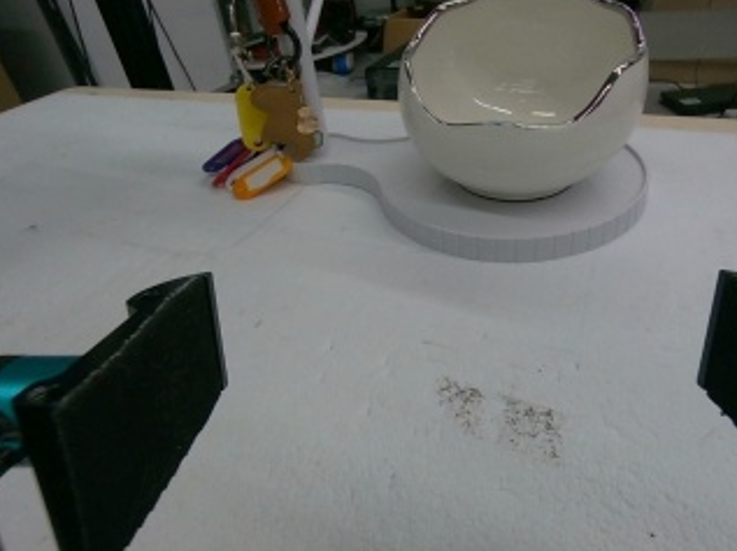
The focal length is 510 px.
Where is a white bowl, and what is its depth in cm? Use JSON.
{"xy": [524, 70], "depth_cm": 32.0}
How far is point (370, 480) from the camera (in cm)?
17.9
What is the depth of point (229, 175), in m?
0.366
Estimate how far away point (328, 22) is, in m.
2.955
